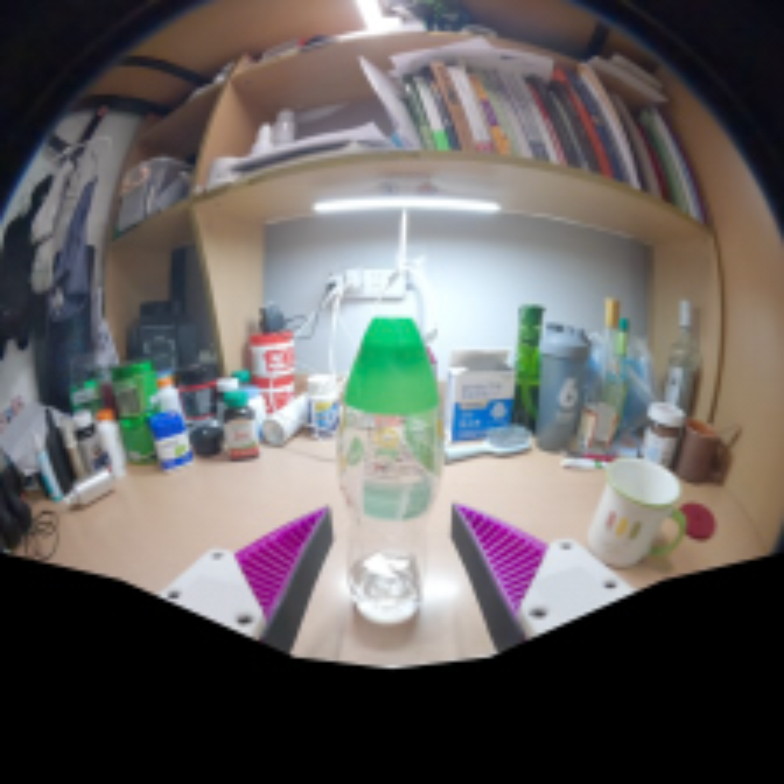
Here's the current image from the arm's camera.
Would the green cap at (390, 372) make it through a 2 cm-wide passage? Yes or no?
no
